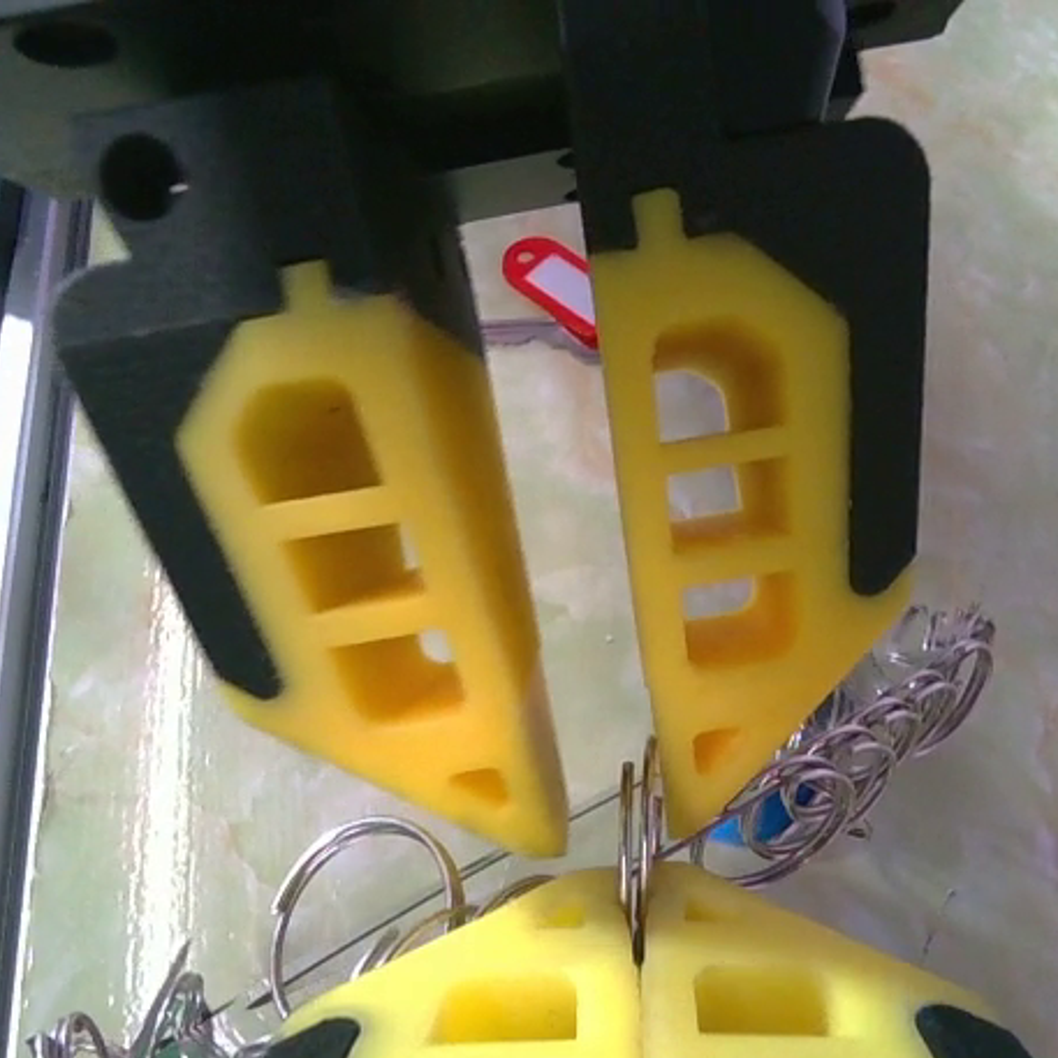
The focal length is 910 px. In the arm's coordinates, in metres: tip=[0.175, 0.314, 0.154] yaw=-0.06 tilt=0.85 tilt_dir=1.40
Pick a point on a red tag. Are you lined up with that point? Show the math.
Red tag: at (549, 283)
Going straight down, the gripper lands at: (565, 931)
Gap right in the image ~ -0.007 m
Gap up in the image ~ 0.190 m
Image right, in the arm's axes = (cos(yaw), sin(yaw)) = (cos(-0.06), sin(-0.06)) = (0.998, -0.060)
Image up, in the arm's axes = (-sin(yaw), cos(yaw)) = (0.060, 0.998)
Move = gap right * image right + gap up * image up = -0.007 * (0.998, -0.060) + 0.190 * (0.060, 0.998) = (0.004, 0.190) m
Goal = tip + move = (0.175, 0.314) + (0.004, 0.190) = (0.179, 0.504) m
Distance to move = sqrt(0.004**2 + 0.190**2) = 0.190 m
Lined up (within 0.02 m)? 0.190 >= 0.02, so no
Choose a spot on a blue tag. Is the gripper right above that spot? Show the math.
Blue tag: at (767, 818)
Going straight down, the gripper lands at: (565, 931)
Gap right in the image ~ 0.051 m
Gap up in the image ~ 0.026 m
Image right, in the arm's axes = (cos(yaw), sin(yaw)) = (cos(-0.06), sin(-0.06)) = (0.998, -0.060)
Image up, in the arm's axes = (-sin(yaw), cos(yaw)) = (0.060, 0.998)
Move = gap right * image right + gap up * image up = 0.051 * (0.998, -0.060) + 0.026 * (0.060, 0.998) = (0.052, 0.023) m
Goal = tip + move = (0.175, 0.314) + (0.052, 0.023) = (0.227, 0.337) m
Distance to move = sqrt(0.052**2 + 0.023**2) = 0.057 m
Lined up (within 0.02 m)? 0.057 >= 0.02, so no
